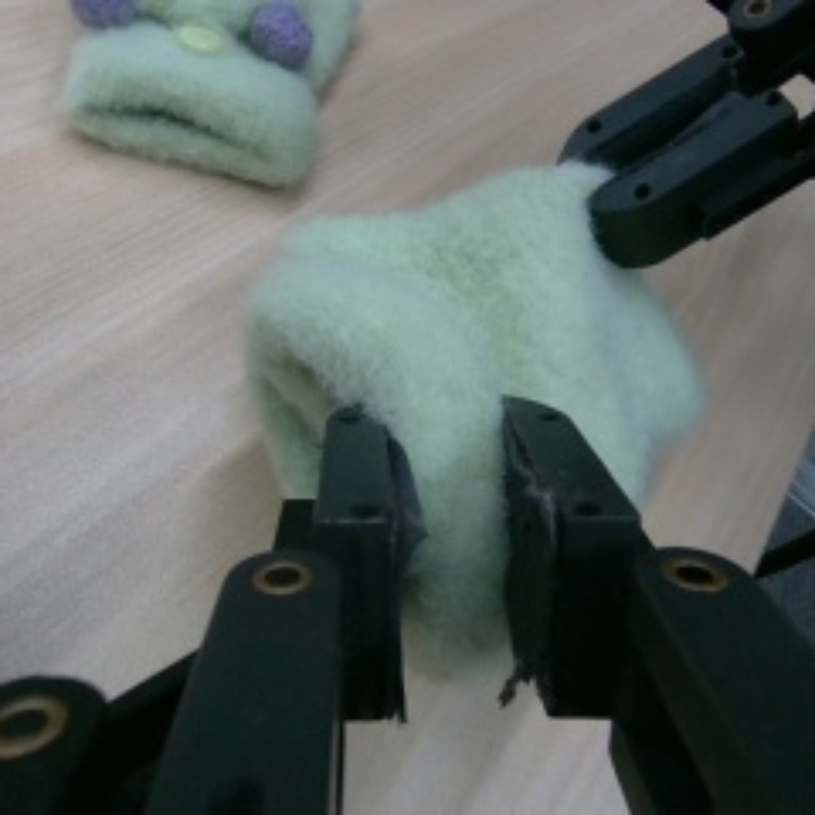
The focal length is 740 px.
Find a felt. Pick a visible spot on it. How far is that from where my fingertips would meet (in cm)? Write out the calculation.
Where the fingertips would meet: at (446, 456), depth ≈ 11.4 cm
Felt: at (212, 110), depth ≈ 17.0 cm
Ahead = object depth - fingertip depth = 17.0 - 11.4 = 5.6 cm
Right of the fingertips ≈ -4.9 cm
Down from the fingertips ≈ -7.6 cm
Total distance = √(ahead² + right² + down²) = √(5.6² + (-4.9)² + (-7.6)²) = 10.6 cm
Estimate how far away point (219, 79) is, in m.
0.175
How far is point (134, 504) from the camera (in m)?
0.134
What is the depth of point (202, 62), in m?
0.178
